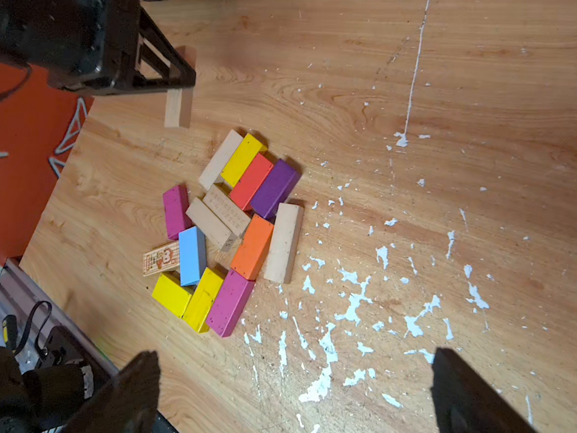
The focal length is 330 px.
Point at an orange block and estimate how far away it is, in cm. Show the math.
Location: (252, 251)
Edges: (241, 275), (267, 221)
Span in pixels = √((267 − 241)² + (275 − 221)²) = 60 px
Real span ≈ 6.0 cm
Depth = focal length × real span / span in pixels = 330 × 6.0 / 60 = 33.0 cm
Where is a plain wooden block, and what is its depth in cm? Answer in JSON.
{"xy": [285, 237], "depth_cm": 34.1}
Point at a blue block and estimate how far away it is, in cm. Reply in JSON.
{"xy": [193, 262], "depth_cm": 38.5}
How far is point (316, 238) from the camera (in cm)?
34.1
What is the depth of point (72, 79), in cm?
24.0
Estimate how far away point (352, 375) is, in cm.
29.1
